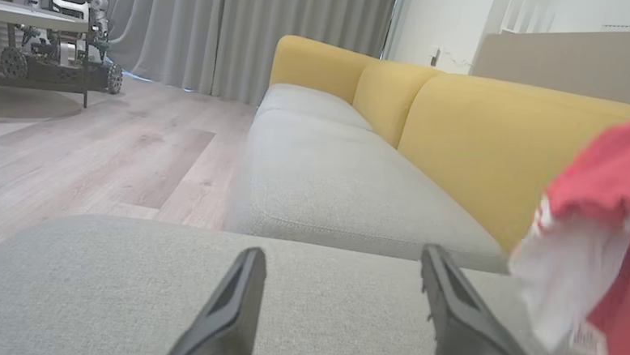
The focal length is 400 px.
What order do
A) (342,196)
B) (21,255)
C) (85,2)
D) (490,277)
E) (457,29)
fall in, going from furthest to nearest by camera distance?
(85,2) → (457,29) → (342,196) → (490,277) → (21,255)

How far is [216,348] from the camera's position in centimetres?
7.3

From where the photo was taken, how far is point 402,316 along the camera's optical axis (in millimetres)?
400

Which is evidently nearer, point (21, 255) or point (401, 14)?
point (21, 255)

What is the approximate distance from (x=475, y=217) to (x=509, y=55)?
2.986ft

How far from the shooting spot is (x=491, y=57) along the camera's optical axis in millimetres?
1698

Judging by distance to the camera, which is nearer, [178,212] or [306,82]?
[178,212]

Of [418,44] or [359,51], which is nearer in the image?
[418,44]

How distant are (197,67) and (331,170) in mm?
2982

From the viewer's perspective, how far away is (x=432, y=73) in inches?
66.63

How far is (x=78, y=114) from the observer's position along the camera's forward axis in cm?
211.2

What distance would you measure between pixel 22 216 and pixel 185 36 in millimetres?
2702

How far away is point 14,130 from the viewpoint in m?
1.705

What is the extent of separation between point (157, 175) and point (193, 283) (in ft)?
4.275

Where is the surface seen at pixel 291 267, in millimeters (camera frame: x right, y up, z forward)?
(-27, -105, 453)

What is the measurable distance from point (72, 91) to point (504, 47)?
2.284 metres

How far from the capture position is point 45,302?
33.3 centimetres

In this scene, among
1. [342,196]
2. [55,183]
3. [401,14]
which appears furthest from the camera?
[401,14]

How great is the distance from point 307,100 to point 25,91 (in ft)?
5.233

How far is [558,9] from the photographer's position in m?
1.495

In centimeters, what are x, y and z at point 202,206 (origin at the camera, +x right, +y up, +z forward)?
(-40.4, -10.5, 142.9)

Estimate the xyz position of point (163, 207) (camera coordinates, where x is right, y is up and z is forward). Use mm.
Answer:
(-511, -104, 1351)

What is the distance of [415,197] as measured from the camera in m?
0.887
